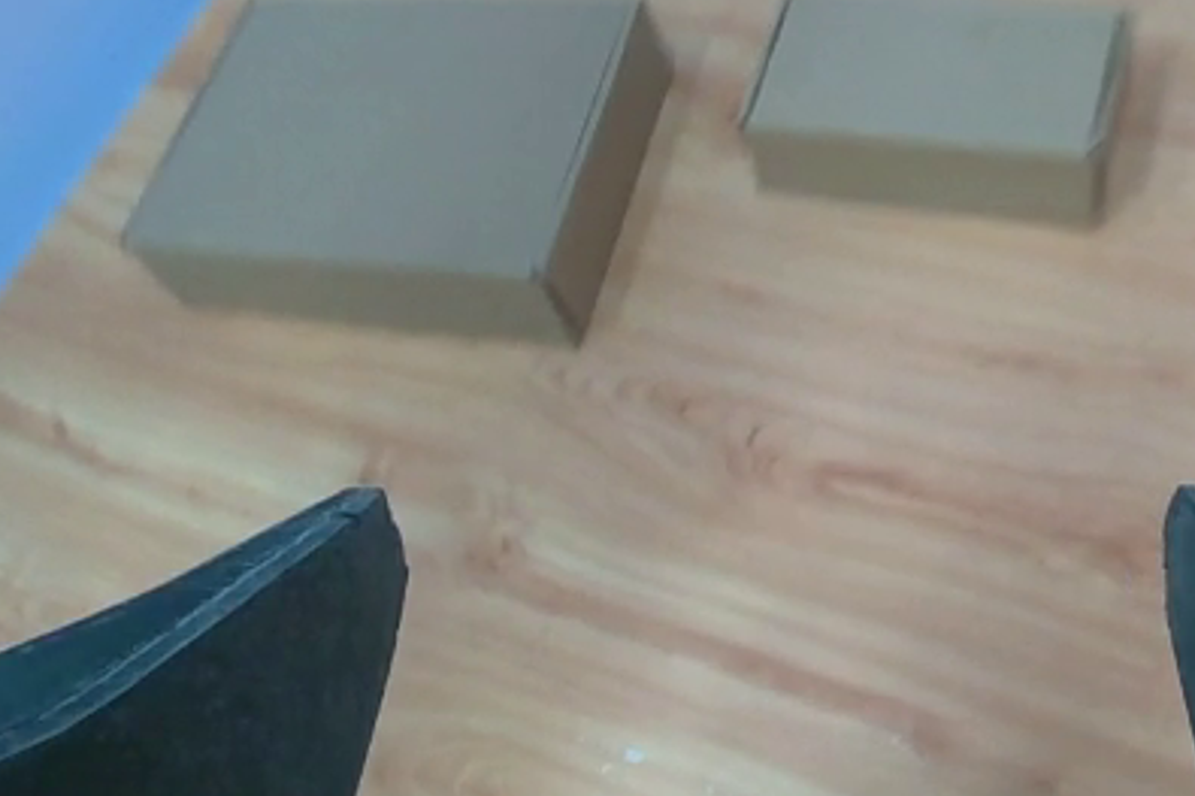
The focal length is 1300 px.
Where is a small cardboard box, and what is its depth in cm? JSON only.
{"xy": [394, 177], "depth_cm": 68.2}
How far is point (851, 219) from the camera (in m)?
0.676
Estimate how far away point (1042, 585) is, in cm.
56.0
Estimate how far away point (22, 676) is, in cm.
9.1
